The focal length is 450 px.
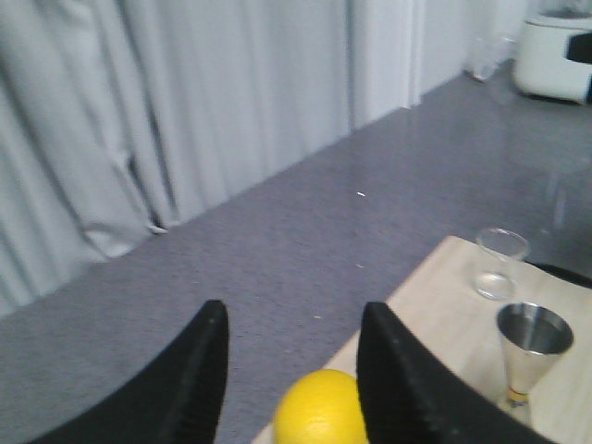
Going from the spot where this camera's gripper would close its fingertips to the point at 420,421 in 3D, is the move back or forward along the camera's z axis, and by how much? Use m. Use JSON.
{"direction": "back", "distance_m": 0.047}

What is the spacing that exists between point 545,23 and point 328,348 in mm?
927

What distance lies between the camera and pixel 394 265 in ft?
1.90

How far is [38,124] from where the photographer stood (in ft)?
1.64

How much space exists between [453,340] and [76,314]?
41.2 cm

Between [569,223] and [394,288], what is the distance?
295 mm

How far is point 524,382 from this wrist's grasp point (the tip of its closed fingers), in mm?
272

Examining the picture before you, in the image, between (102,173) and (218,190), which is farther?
(218,190)

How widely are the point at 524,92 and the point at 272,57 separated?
705 millimetres

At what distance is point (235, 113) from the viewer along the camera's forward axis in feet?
2.41

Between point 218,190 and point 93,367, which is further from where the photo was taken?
point 218,190

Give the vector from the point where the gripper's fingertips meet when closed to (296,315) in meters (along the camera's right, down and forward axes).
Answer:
(0.000, 0.092, 0.392)

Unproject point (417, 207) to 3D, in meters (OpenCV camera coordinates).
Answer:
(0.185, 0.006, 0.697)

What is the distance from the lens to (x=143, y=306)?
53.4cm

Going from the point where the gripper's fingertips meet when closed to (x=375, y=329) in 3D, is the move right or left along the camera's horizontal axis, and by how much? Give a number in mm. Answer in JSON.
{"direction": "right", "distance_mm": 17}

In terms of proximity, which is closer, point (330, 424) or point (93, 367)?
point (330, 424)

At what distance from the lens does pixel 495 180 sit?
0.76 m

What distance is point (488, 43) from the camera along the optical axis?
1321 mm

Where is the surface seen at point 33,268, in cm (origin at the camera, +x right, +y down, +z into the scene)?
(-30.9, 7.7, 54.2)

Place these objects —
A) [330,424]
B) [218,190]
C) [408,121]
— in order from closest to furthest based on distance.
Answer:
[330,424] < [218,190] < [408,121]

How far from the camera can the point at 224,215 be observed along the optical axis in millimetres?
699

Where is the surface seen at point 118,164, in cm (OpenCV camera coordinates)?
(-21.5, -4.8, 55.5)

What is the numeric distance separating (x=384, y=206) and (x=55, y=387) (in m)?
0.48

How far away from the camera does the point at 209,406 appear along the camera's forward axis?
9.0 cm

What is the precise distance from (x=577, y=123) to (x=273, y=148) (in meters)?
0.64

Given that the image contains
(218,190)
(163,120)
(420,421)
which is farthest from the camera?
(218,190)

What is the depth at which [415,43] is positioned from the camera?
1.04 metres
